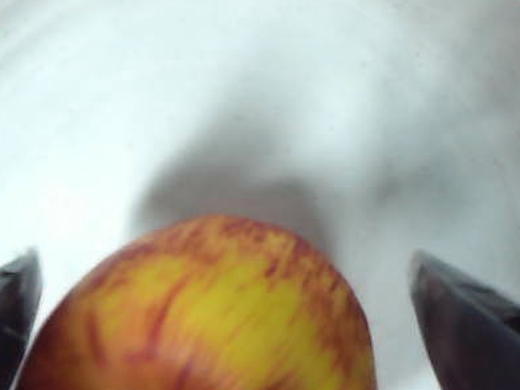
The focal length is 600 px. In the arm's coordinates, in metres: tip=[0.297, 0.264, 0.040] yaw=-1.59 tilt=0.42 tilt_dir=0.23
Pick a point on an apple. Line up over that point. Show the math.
Apple: pixel (203, 356)
Where the gripper would land: (227, 268)
Error right in the image ≈ 0.001 m
Error up in the image ≈ -0.007 m
Image right, in the arm's axes = (cos(yaw), sin(yaw)) = (cos(-1.59), sin(-1.59)) = (-0.019, -1.000)
Image up, in the arm's axes = (-sin(yaw), cos(yaw)) = (1.000, -0.019)
Move = error right · image right + error up · image up = 0.001 · (-0.019, -1.000) + (-0.007) · (1.000, -0.019) = (-0.007, -0.001) m
Goal = tip + move = (0.297, 0.264) + (-0.007, -0.001) = (0.290, 0.263) m
Distance to move = √((-0.007)² + (-0.001)²) = 0.007 m
Lined up already (within 0.02 m)? 0.007 < 0.02, so yes
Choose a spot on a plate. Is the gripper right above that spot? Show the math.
Plate: pixel (218, 76)
Where the gripper would land: (227, 268)
Error right in the image ≈ -0.005 m
Error up in the image ≈ 0.047 m
Image right, in the arm's axes = (cos(yaw), sin(yaw)) = (cos(-1.59), sin(-1.59)) = (-0.019, -1.000)
Image up, in the arm's axes = (-sin(yaw), cos(yaw)) = (1.000, -0.019)
Move = error right · image right + error up · image up = -0.005 · (-0.019, -1.000) + 0.047 · (1.000, -0.019) = (0.047, 0.004) m
Goal = tip + move = (0.297, 0.264) + (0.047, 0.004) = (0.344, 0.268) m
Distance to move = √(0.047² + 0.004²) = 0.047 m
Lined up (within 0.02 m)? 0.047 ≥ 0.02, so no
